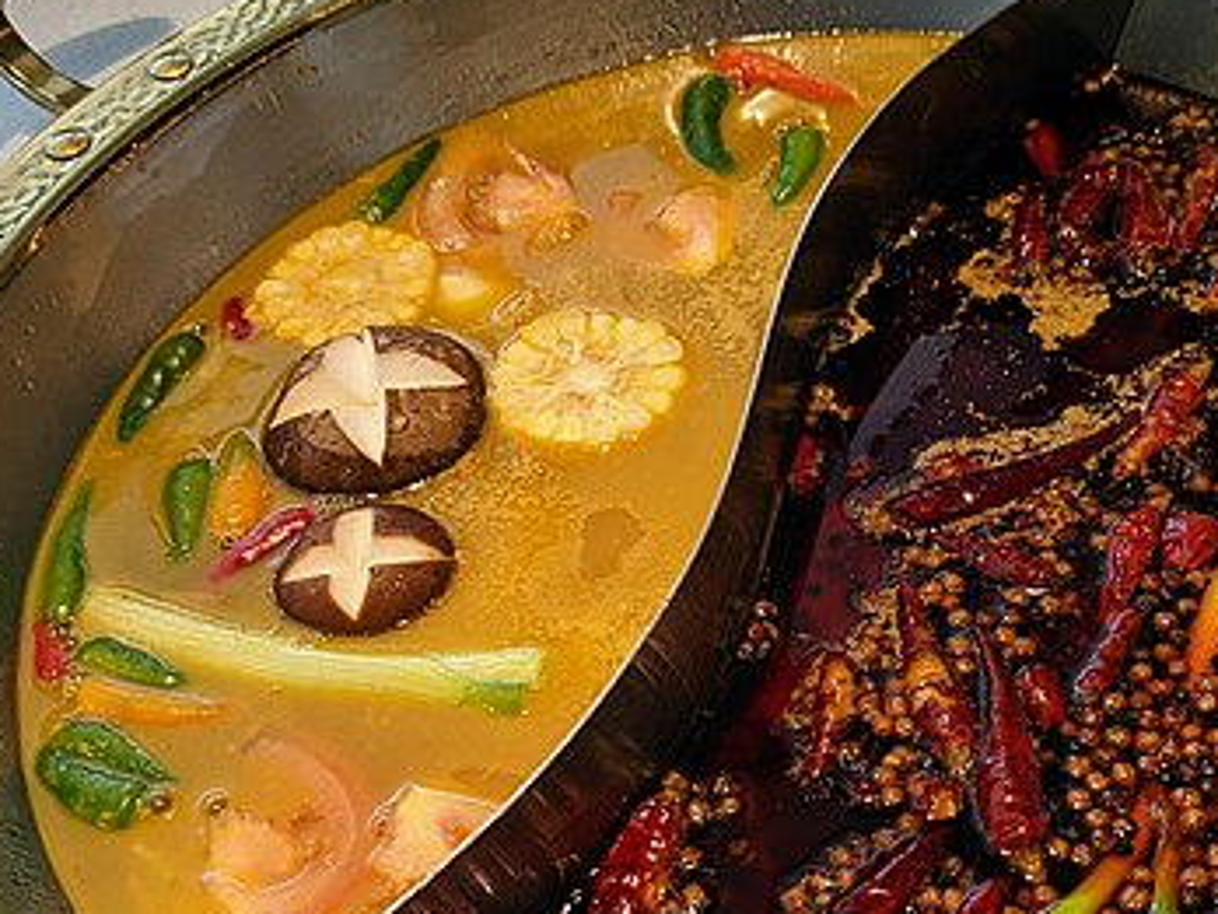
Give me the longest visible dimension of the sliced corn cob at (344,281). Round it.
=> 5cm.
How big is the carved mushroom at (376,411) along its longest side?
a) 9cm
b) 5cm
=> b) 5cm
From this vantage point, how far off is the carved mushroom at (376,411)?
a) 63cm
b) 32cm
=> a) 63cm
need distance the sliced corn cob at (344,281) to the carved mushroom at (376,411)
a) 6cm
b) 10cm
=> a) 6cm
At what distance from the camera does the sliced corn cob at (344,281) appear?
a) 29cm
b) 44cm
c) 67cm
=> c) 67cm
